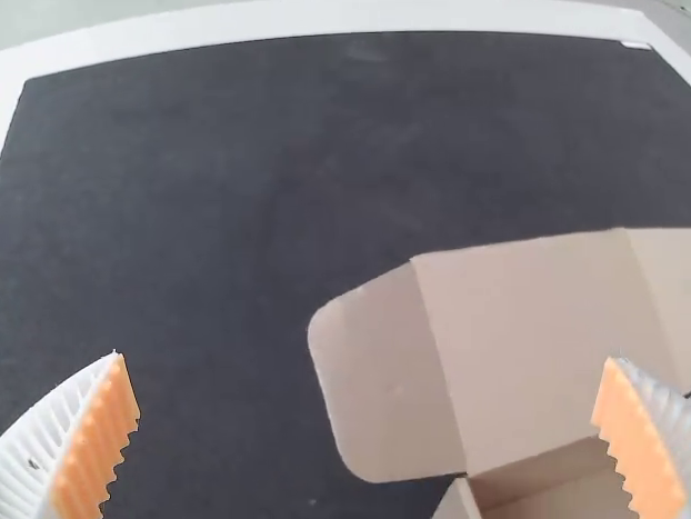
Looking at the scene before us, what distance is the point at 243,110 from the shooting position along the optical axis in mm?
656

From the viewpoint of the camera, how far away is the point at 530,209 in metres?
0.576

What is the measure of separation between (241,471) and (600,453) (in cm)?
23.7

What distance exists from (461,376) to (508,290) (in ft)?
0.195

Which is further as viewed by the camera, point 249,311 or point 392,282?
point 249,311

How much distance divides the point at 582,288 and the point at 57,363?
1.267 feet

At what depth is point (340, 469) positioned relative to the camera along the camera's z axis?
0.392 meters

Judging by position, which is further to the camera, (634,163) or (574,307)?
(634,163)

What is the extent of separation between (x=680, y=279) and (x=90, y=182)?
53.6cm

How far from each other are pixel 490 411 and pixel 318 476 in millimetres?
136

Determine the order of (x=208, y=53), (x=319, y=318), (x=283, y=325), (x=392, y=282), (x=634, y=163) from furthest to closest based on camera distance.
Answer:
1. (x=208, y=53)
2. (x=634, y=163)
3. (x=283, y=325)
4. (x=392, y=282)
5. (x=319, y=318)

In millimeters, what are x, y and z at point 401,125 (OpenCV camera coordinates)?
(60, -146, 653)

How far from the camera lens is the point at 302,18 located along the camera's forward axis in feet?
2.719

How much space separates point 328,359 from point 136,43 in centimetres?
67.3

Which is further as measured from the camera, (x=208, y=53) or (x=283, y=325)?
(x=208, y=53)

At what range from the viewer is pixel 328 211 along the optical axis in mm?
556

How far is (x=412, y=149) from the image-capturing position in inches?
24.62

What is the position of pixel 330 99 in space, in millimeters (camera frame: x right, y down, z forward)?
(-18, -182, 680)

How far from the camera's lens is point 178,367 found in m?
0.436

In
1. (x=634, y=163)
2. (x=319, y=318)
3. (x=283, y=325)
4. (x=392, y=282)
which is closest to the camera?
(x=319, y=318)

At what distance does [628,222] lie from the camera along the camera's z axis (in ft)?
1.888

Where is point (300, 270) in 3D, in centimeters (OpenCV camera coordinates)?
(-3.7, 0.9, 50.7)

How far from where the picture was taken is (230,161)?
596 mm
